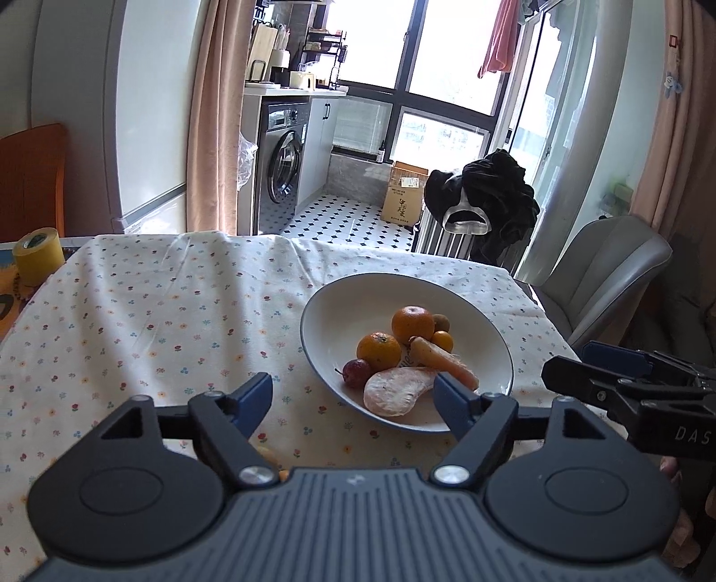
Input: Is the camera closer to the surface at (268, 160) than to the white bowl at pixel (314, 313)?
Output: no
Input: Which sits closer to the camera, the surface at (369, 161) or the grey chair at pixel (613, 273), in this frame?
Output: Looks like the grey chair at pixel (613, 273).
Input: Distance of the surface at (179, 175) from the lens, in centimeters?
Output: 98.4 centimeters from the camera.
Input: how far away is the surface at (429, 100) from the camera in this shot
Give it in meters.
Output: The depth is 2.301 meters.
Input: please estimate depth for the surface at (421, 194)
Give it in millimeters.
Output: Maybe 2351 millimeters.
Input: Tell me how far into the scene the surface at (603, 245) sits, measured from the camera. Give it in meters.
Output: Roughly 0.944 meters from the viewpoint.
